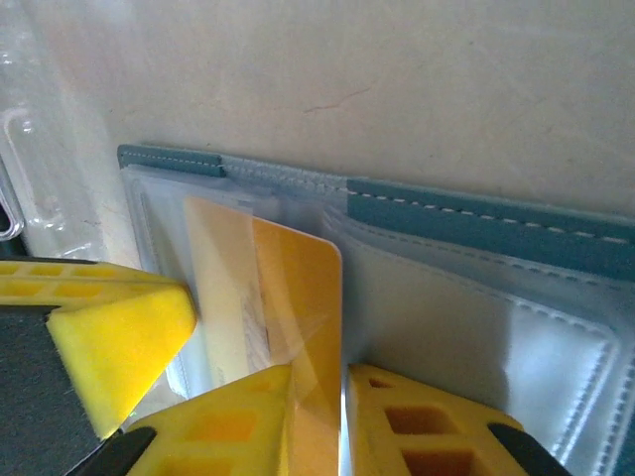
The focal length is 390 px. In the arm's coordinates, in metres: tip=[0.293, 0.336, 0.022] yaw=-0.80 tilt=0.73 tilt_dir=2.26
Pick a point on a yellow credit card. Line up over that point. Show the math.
Yellow credit card: at (298, 297)
Where the gripper would land: (319, 386)
Error right in the picture ≈ -0.005 m
Error up in the picture ≈ 0.023 m
Picture right, in the arm's axes = (cos(yaw), sin(yaw)) = (cos(-0.80), sin(-0.80)) = (0.697, -0.717)
Picture up, in the arm's axes = (-sin(yaw), cos(yaw)) = (0.717, 0.697)
Move = error right * picture right + error up * picture up = -0.005 * (0.697, -0.717) + 0.023 * (0.717, 0.697) = (0.013, 0.020) m
Target = tip + move = (0.293, 0.336) + (0.013, 0.020) = (0.306, 0.356) m
Length of the move = sqrt(0.013^2 + 0.020^2) = 0.024 m
Already lined up (within 0.02 m)? 0.024 >= 0.02, so no
